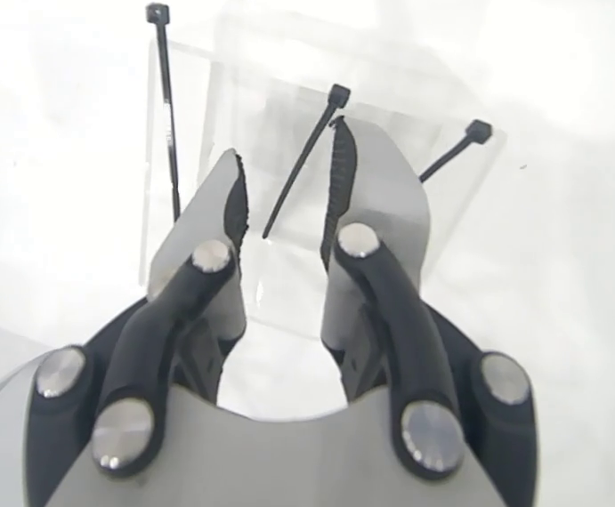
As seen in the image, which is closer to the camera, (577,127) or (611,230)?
(577,127)

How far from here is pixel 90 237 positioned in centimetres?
20.0

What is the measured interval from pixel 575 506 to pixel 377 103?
0.888 ft

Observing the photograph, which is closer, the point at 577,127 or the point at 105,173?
the point at 577,127

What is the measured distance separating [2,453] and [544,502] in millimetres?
455

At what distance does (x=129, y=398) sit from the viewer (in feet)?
0.220

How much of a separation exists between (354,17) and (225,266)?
8.8 cm

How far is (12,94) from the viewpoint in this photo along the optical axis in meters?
0.152

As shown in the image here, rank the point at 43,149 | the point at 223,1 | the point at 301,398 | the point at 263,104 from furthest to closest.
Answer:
the point at 301,398 > the point at 43,149 > the point at 263,104 > the point at 223,1

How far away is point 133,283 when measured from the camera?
0.712 ft

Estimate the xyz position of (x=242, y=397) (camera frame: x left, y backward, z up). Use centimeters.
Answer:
(3.9, -26.9, -8.3)

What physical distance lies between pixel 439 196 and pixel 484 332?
0.077m

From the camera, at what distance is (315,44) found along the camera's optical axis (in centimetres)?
12.3

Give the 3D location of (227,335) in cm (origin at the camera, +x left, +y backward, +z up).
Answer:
(1.7, -9.1, -1.6)

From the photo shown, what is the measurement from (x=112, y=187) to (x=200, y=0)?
0.096 m

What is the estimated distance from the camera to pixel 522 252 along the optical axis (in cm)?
16.7

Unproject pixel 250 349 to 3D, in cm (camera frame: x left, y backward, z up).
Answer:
(3.0, -23.7, -4.9)

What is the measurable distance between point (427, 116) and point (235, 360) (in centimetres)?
17.5

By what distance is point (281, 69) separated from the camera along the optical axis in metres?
0.130

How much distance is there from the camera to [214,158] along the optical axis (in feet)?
0.519

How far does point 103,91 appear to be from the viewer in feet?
0.475

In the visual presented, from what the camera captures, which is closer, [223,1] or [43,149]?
[223,1]

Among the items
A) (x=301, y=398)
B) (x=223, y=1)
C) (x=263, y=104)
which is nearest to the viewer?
(x=223, y=1)
